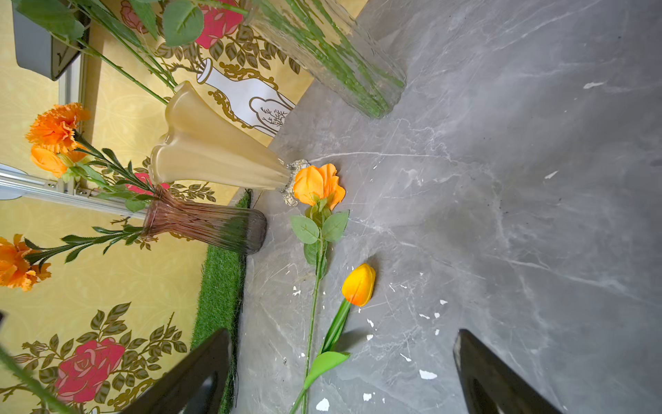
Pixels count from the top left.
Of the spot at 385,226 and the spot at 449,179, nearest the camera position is the spot at 449,179.
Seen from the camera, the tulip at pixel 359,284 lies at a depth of 10.1 inches.
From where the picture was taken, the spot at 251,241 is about 20.0 inches away.
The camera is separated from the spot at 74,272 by 24.9 inches.
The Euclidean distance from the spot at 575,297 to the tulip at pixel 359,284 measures 6.7 inches.
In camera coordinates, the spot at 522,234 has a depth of 7.2 inches.
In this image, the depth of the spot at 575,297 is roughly 6.1 inches.
